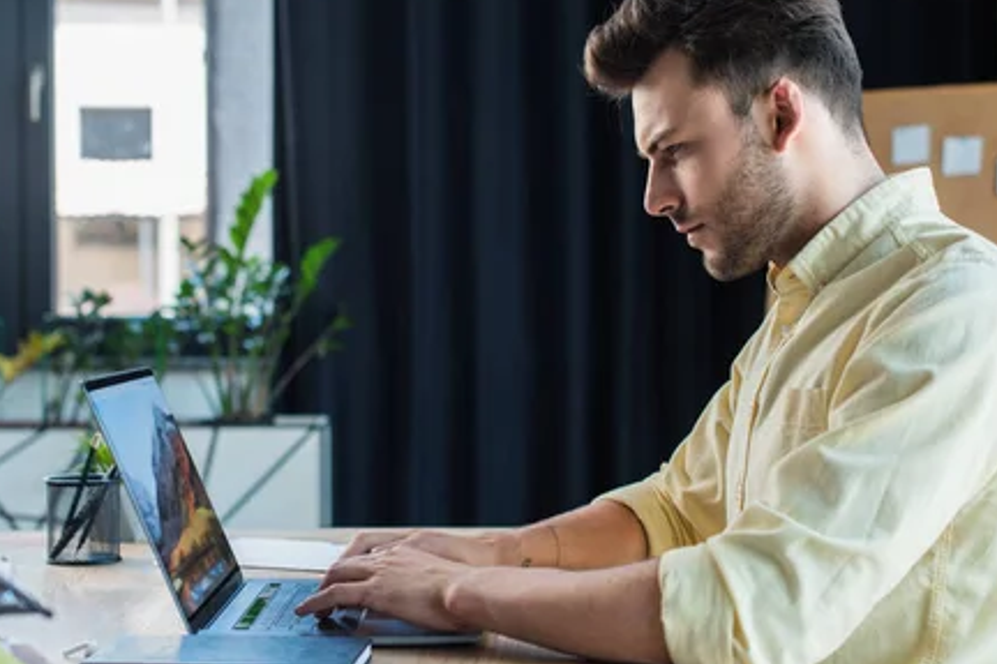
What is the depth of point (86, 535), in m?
1.75
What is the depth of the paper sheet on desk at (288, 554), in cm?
177.6
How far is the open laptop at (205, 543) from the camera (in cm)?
142.3
